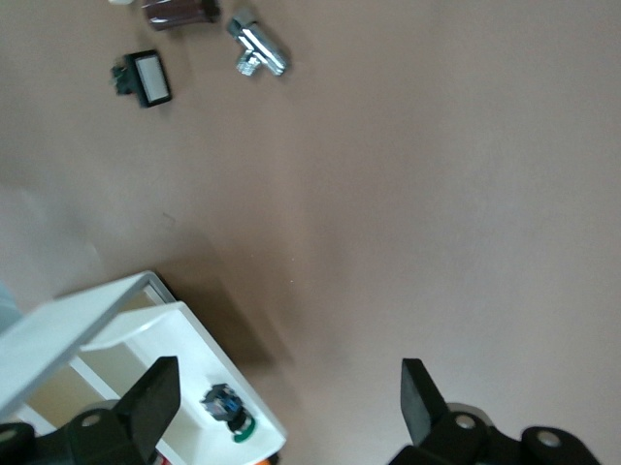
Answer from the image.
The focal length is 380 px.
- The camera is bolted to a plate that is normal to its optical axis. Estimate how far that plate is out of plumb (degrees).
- 51°
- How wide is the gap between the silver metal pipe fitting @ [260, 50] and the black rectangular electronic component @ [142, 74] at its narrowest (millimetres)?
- 96 mm
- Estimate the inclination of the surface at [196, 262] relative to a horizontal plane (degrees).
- 0°
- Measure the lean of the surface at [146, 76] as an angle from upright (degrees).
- 15°
